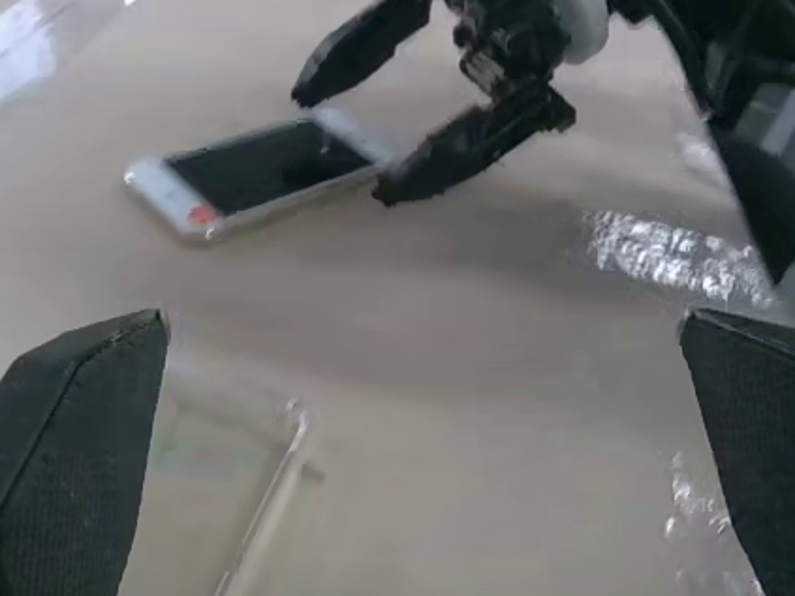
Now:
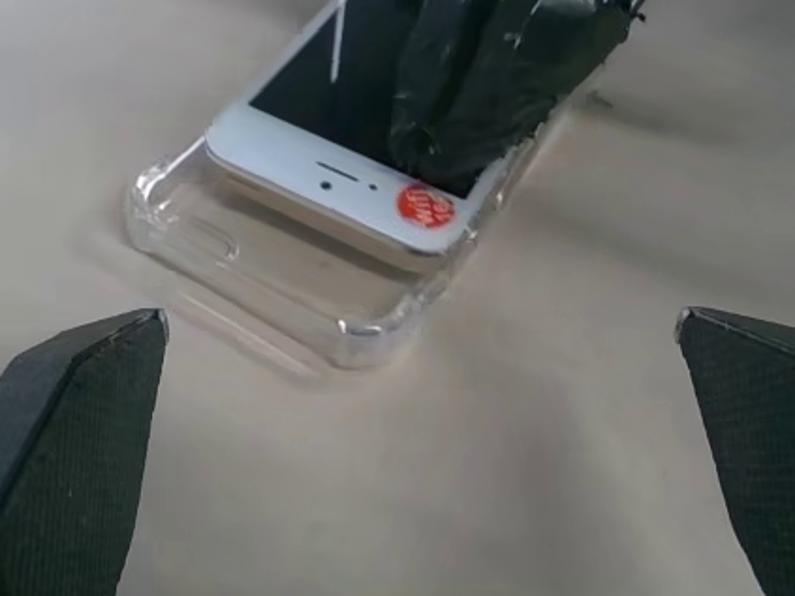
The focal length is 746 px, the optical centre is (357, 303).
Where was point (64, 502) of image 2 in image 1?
on the gripper
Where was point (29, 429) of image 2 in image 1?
on the gripper
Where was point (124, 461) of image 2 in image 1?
on the gripper
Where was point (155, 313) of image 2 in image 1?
on the gripper
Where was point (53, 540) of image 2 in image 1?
on the gripper
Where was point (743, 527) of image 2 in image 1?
on the gripper
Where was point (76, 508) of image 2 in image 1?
on the gripper
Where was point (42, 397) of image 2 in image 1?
on the gripper
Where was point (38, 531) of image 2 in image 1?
on the gripper
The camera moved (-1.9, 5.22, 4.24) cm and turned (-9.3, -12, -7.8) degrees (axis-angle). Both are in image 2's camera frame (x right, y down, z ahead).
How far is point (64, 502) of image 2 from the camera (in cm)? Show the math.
In image 1: it moves with the camera, so can't triangulate
Depth ≈ 6.8 cm
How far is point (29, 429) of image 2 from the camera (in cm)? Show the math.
In image 1: it moves with the camera, so can't triangulate
Depth ≈ 6.5 cm
